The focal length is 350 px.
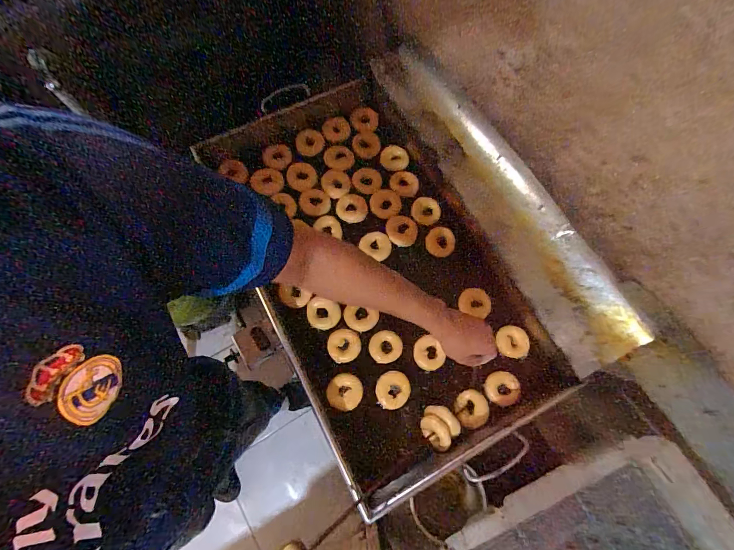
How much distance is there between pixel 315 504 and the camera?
1366 millimetres

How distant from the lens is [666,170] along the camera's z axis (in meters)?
0.49

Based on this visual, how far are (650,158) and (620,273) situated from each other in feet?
0.72

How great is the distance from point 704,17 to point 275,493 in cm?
168.3

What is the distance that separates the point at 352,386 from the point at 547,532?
464 mm

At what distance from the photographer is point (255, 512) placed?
4.441ft

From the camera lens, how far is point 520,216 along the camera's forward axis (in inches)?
29.35

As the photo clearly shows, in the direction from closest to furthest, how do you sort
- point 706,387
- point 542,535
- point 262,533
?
point 706,387
point 542,535
point 262,533

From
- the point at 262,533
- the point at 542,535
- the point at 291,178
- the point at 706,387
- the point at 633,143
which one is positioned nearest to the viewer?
the point at 633,143

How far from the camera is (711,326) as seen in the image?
1.800 feet

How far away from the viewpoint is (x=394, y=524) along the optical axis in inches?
46.68

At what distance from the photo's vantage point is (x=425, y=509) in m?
0.93

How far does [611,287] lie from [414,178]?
0.47 metres

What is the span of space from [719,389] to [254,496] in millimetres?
1464

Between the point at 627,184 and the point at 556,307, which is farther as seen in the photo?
the point at 556,307

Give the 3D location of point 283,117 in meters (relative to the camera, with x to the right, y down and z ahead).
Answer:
(-0.209, -0.395, 0.881)

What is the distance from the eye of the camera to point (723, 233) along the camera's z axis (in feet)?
1.55

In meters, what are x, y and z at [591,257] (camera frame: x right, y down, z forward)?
(0.429, -0.034, 0.671)

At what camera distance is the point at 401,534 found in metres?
1.16

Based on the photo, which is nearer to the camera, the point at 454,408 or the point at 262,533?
the point at 454,408

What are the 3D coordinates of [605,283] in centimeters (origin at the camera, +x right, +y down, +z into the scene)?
(45.1, 1.5, 66.5)

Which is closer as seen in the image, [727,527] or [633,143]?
[633,143]

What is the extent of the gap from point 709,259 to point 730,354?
0.17m
